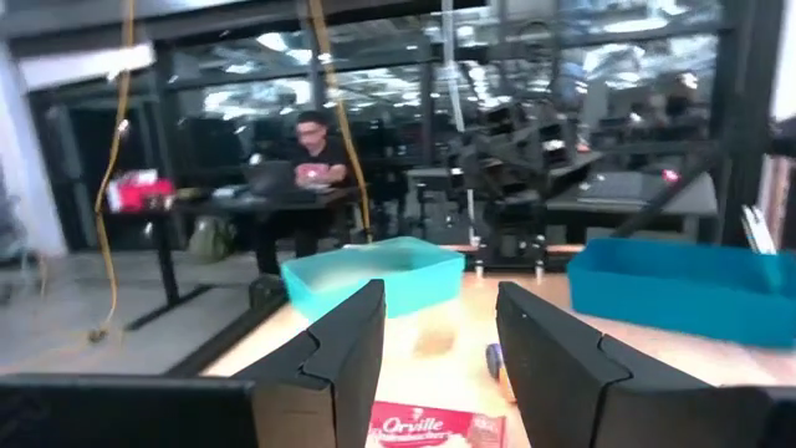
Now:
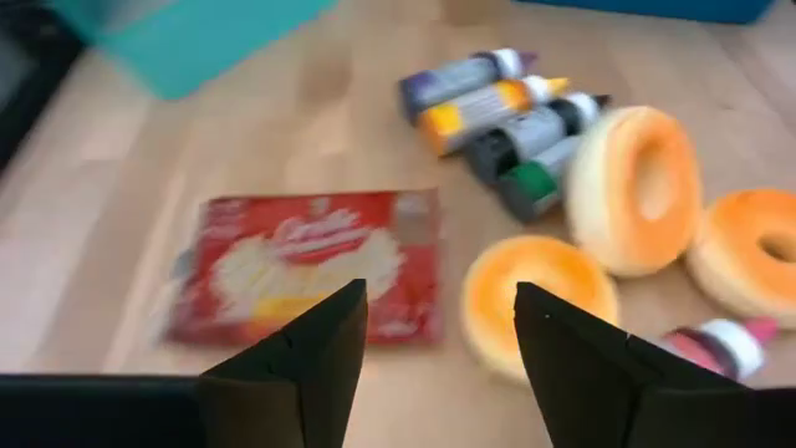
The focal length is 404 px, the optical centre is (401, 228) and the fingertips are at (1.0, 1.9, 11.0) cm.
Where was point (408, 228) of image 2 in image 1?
[481, 438]
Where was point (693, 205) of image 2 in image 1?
out of view
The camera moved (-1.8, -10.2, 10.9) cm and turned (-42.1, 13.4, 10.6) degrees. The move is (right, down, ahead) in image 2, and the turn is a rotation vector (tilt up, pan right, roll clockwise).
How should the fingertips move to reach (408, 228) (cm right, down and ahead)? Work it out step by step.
Same point in image 1: (481, 438)
Lens distortion: small
Corrected for the turn = (481, 438) rotated by (42.1, -13.4, -10.6) degrees = (386, 114)
Disparity in y = 114 - 228 = -114 px
Pixels from centre = 114 - 228 = -114 px
Depth = (focal length * move down - pixels from centre * move ahead) / disparity = (404 * (-10.2) - (-114) * 10.9) / (-114) = (-4120.8 - (-1242.6)) / (-114) = -2878.2 / (-114) = 25.2 cm
Right of the camera = (x - centre x) * depth / focal length = (408 - 401) * 25.2 / 404 = 0.4 cm
Down from the camera = (y - centre y) * depth / focal length = (228 - 228) * 25.2 / 404 = 0.0 cm
From the fingertips = (right, down, depth) - fingertips = (0.4, 0.0, 25.2) - (1.0, 1.9, 11.0) = (-0.6, -1.9, 14.2) cm
Would the fingertips close on that exact spot? no
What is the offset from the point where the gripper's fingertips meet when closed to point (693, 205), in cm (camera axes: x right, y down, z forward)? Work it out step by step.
Same point in image 1: out of view, so can't triangulate
Depth by eye: about 22.6 cm
Right of the camera: about 16.5 cm
Down from the camera: about -1.3 cm
From the fingertips = (right, down, depth) - fingertips = (16.5, -1.3, 22.6) - (1.0, 1.9, 11.0) = (15.5, -3.2, 11.6) cm
Would the fingertips close on that exact spot? no
